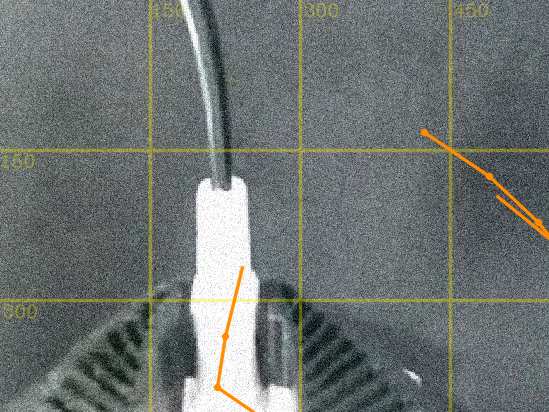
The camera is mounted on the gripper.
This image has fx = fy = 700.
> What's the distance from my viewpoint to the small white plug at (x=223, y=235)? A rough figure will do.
126mm
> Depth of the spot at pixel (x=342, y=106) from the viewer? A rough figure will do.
186mm
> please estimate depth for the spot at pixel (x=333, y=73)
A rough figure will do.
186mm
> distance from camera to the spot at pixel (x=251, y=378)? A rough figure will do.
121mm
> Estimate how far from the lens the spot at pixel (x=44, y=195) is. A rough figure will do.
212mm
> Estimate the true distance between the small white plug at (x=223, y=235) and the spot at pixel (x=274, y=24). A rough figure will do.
85mm
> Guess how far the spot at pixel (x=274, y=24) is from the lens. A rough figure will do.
191mm
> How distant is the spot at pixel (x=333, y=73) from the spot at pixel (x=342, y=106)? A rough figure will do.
9mm
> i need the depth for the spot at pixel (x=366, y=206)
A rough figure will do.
185mm
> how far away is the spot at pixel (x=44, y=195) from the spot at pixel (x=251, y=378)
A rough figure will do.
117mm
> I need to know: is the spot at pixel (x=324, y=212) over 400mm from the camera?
No
